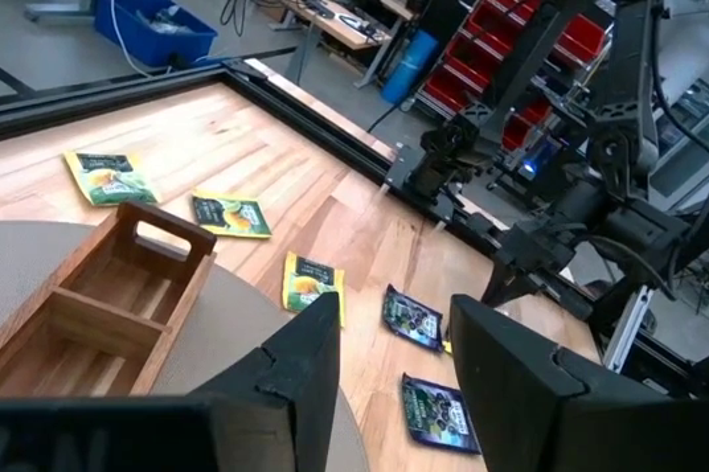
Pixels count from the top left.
If the gripper's shell got scuffed by the green-yellow packet at pixel (111, 183), which side, left or right in the camera's view, would the scuff least likely be on?
=> right
Suppose a sheet of paper hides the photo's right half. Would most of the green-yellow packet at pixel (111, 183) be hidden?
=> no
